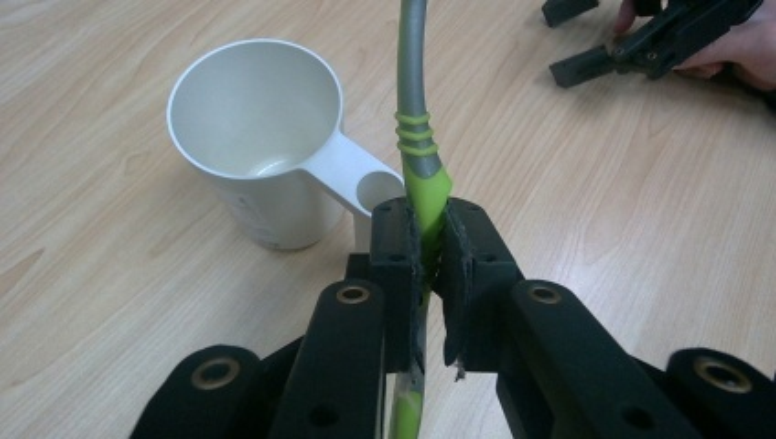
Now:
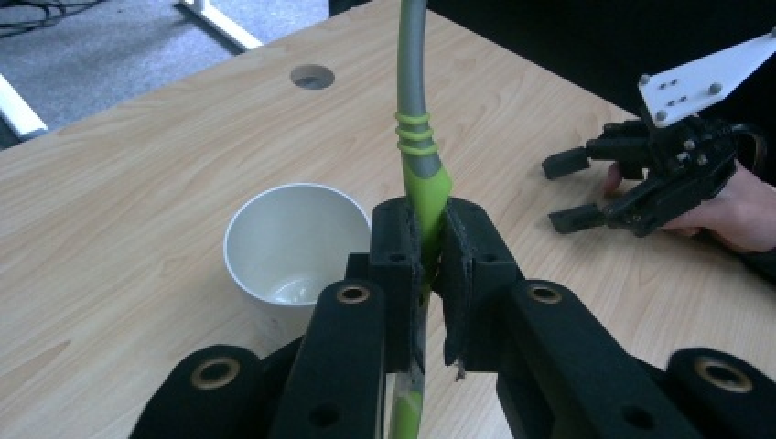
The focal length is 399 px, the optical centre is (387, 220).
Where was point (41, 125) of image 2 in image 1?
out of view
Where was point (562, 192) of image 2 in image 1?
[566, 40]
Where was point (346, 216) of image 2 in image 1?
[312, 76]
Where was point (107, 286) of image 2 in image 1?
[69, 190]
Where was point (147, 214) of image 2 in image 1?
[97, 109]
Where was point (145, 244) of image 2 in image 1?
[102, 141]
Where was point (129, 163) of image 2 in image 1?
[63, 52]
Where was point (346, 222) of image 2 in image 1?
[313, 83]
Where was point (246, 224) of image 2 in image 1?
[194, 95]
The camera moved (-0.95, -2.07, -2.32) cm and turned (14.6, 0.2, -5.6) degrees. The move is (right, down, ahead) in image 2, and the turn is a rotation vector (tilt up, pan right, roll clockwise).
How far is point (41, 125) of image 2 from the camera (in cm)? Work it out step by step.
In image 1: out of view, so can't triangulate
Depth ≈ 109.3 cm
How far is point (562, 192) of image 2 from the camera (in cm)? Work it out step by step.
In image 1: (566, 40)
Lens distortion: small
With the camera's turn undone = (566, 40) rotated by (-14.6, -0.2, 5.6) degrees = (563, 168)
Shift in y = 168 − 192 = -24 px
Pixels from centre = 168 − 220 = -52 px
Depth = (focal length × move down − pixels from centre × move ahead) ÷ shift = (399 × (-2.07) − (-52) × (-2.32)) ÷ (-24) = (-825.93 − 120.64) ÷ (-24) = -946.57 ÷ (-24) = 39.4 cm
